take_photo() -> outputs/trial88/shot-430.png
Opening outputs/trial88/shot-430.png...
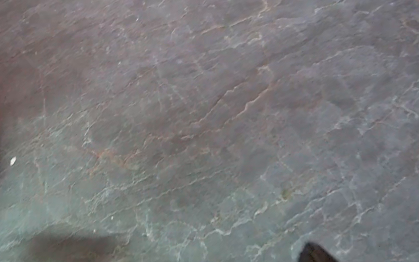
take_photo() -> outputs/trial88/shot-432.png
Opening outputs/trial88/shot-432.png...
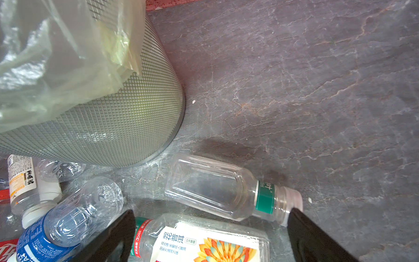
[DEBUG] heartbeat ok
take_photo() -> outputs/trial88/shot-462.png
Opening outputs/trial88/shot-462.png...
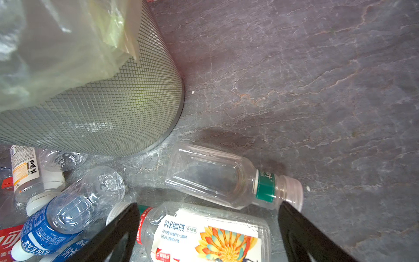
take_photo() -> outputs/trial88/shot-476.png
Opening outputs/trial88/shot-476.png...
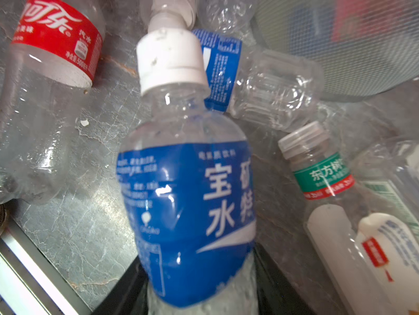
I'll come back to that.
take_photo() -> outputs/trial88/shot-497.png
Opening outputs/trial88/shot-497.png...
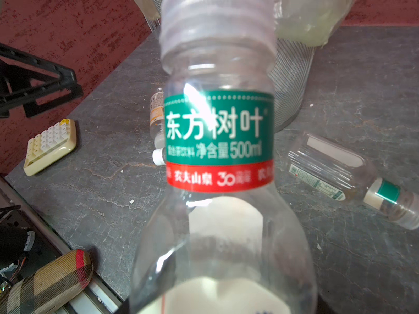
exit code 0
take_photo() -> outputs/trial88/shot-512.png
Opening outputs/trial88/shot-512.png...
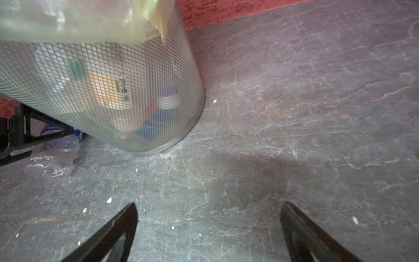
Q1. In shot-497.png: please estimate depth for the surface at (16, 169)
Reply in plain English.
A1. The z-distance from the camera to the surface at (16, 169) is 51.2 cm.

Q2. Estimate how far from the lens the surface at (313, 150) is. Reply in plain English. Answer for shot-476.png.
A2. Seen from the camera, the surface at (313, 150) lies at a depth of 15.7 cm.

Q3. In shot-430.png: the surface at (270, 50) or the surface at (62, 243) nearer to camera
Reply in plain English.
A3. Weighing the surface at (270, 50) against the surface at (62, 243) for camera distance, the nearer is the surface at (62, 243).

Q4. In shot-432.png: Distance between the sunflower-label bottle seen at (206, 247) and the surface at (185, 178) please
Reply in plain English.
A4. The real-world distance between the sunflower-label bottle seen at (206, 247) and the surface at (185, 178) is approximately 7.4 cm.

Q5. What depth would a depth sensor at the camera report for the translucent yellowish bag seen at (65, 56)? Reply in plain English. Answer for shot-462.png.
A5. The distance from the camera to the translucent yellowish bag seen at (65, 56) is 7.2 cm.

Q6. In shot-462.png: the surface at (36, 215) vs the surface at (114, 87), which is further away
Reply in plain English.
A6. Given the surface at (36, 215) and the surface at (114, 87), the farther one from the lens is the surface at (36, 215).

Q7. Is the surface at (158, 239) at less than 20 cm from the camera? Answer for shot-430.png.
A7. no

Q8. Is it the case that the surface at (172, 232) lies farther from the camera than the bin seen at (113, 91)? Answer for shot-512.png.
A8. yes

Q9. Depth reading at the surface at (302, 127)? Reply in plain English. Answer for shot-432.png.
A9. Measured from the camera, the surface at (302, 127) is 24.4 cm away.

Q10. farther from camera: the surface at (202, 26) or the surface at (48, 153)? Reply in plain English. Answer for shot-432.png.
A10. Checking the surface at (202, 26) against the surface at (48, 153), the farther from the camera turns out to be the surface at (202, 26).

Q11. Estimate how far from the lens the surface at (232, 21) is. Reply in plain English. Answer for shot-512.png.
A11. Relative to the camera, the surface at (232, 21) sits at a depth of 40.8 cm.

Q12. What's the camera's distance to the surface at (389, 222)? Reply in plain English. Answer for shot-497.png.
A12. Relative to the camera, the surface at (389, 222) sits at a depth of 22.2 cm.

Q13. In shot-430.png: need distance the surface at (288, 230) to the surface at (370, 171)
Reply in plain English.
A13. The distance separating the surface at (288, 230) and the surface at (370, 171) is roughly 8.4 cm.

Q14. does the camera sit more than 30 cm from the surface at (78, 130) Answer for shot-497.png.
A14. yes

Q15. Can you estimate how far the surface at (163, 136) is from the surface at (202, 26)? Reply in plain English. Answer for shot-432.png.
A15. The actual distance between the surface at (202, 26) and the surface at (163, 136) is close to 26.5 cm.

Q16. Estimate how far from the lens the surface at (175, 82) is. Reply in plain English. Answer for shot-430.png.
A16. Judging by eye, the surface at (175, 82) is 36.0 cm from the camera.

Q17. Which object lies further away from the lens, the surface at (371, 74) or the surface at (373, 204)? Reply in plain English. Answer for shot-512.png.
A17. Between the surface at (371, 74) and the surface at (373, 204), the greater distance from the camera belongs to the surface at (371, 74).

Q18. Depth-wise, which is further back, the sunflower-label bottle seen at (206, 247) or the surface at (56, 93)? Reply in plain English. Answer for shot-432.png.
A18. Of the sunflower-label bottle seen at (206, 247) and the surface at (56, 93), the one farther from the camera is the sunflower-label bottle seen at (206, 247).

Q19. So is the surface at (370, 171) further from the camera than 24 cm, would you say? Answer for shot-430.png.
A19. yes

